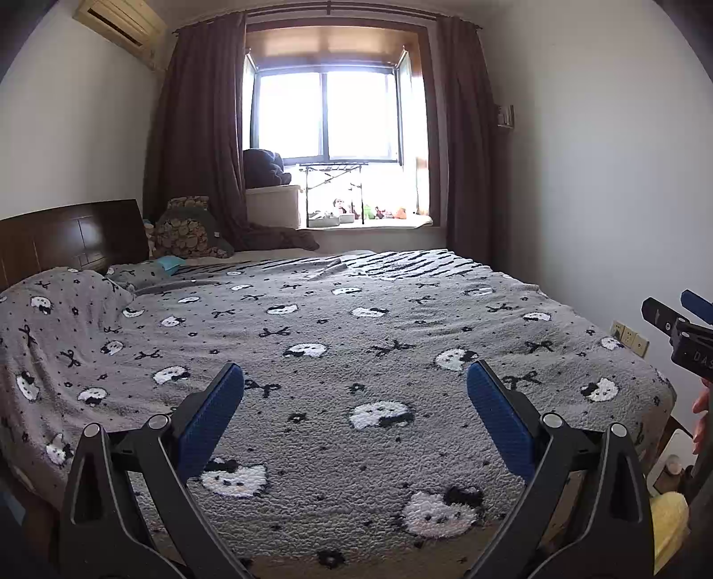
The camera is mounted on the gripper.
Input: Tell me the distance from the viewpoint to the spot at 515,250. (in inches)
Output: About 71.1 inches.
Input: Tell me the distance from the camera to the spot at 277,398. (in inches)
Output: 17.1 inches, roughly.
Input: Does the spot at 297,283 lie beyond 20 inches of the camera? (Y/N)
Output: Y
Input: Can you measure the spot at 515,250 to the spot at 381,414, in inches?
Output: About 74.2 inches, straight-line.
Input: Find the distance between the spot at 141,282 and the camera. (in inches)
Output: Around 37.7 inches.
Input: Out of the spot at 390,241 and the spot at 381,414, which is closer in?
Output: It looks like the spot at 381,414 is nearer.
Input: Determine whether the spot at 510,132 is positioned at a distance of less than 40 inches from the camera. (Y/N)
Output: N
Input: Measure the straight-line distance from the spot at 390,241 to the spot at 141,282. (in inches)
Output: I get 61.6 inches.
